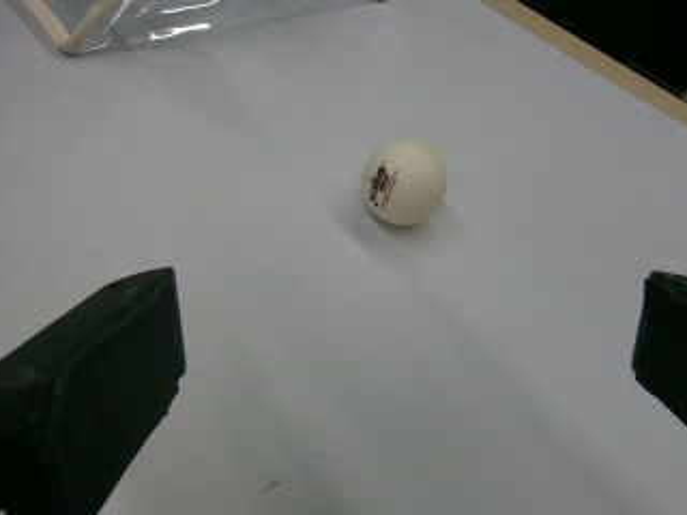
<question>Planning a pinch grasp on the ball at (404, 183): how wide is it? Answer in a sentence.</question>
<answer>Width-wise, the ball at (404, 183) comes in at 3.9 centimetres.</answer>
